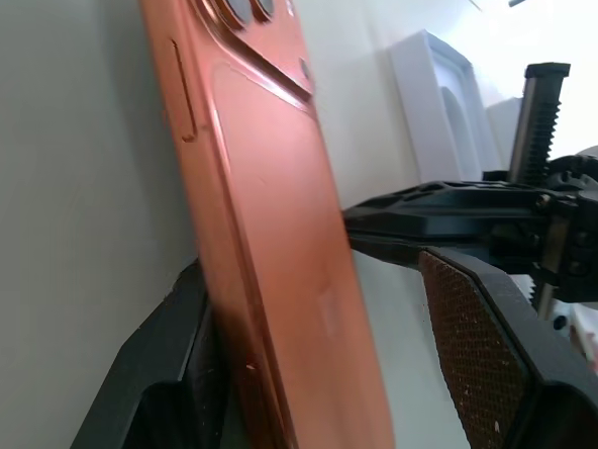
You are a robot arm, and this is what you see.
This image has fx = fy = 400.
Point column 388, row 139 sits 8.9 inches from the camera.
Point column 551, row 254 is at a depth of 5.6 inches.
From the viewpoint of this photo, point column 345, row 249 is 5.5 inches away.
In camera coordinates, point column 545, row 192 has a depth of 5.7 inches.
